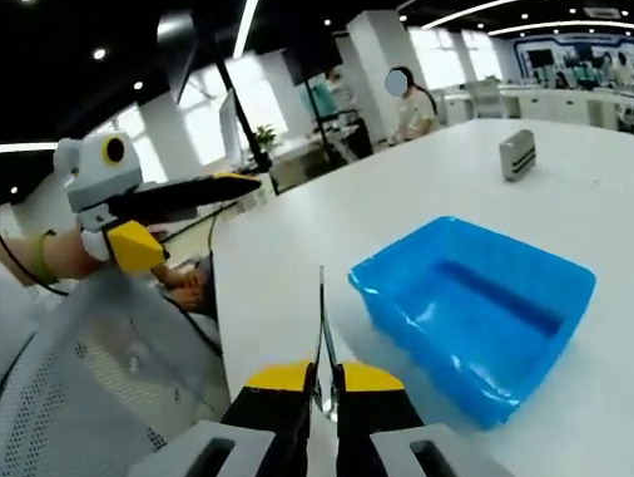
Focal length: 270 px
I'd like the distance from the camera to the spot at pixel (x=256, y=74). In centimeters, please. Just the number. 364.6
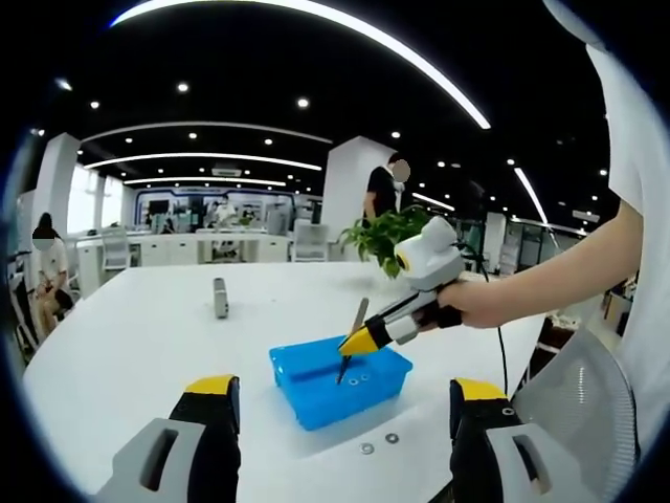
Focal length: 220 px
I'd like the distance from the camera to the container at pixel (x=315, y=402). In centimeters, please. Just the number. 19.8
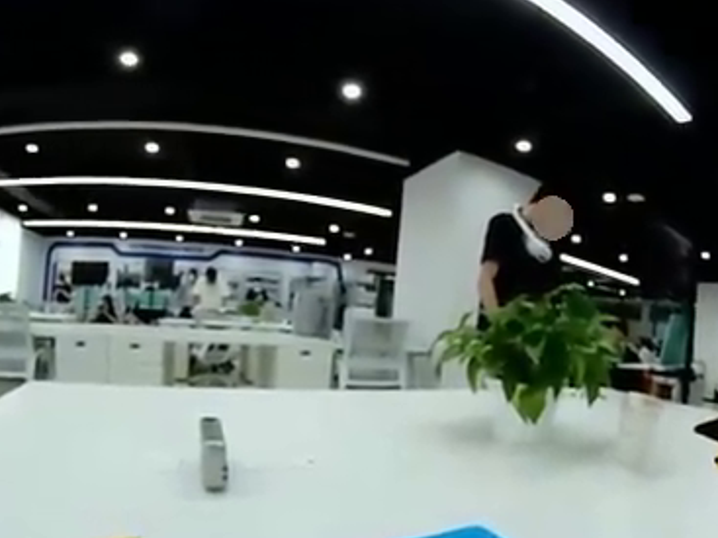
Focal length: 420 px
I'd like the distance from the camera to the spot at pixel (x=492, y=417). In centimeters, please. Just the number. 96.7
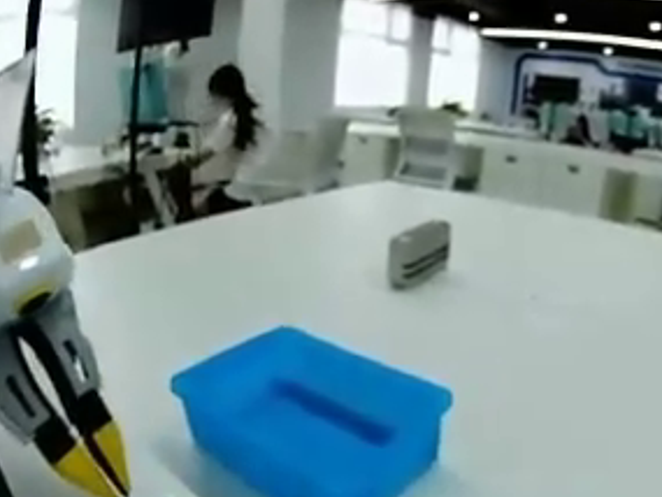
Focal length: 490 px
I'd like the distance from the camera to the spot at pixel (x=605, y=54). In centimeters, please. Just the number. 463.3
